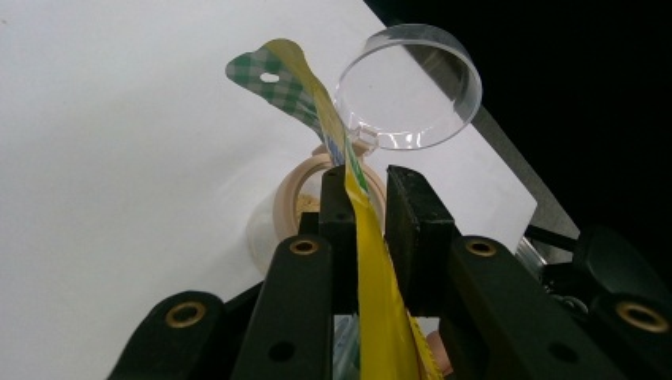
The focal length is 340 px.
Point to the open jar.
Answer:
[294,208]

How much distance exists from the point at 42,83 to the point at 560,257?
5.133 ft

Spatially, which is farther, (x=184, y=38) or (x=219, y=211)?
(x=184, y=38)

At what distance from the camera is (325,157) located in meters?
0.220

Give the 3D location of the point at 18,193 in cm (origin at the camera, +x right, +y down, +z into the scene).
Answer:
(-20.2, 0.3, 21.8)

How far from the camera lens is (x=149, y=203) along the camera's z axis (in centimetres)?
25.0

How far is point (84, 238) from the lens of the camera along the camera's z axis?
0.227 meters

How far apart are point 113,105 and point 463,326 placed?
0.285 meters

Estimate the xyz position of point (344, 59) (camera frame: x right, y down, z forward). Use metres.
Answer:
(0.011, -0.143, 0.378)

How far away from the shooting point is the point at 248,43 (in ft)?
1.075

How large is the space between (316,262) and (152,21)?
0.311 metres

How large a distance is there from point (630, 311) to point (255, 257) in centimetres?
24.3

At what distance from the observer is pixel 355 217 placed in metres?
0.087

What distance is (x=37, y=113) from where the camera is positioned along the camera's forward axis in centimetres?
23.5

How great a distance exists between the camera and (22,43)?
0.243 meters

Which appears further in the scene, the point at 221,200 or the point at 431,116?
the point at 221,200

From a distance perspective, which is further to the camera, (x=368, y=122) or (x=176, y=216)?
(x=176, y=216)

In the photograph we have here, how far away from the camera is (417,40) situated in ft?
0.526
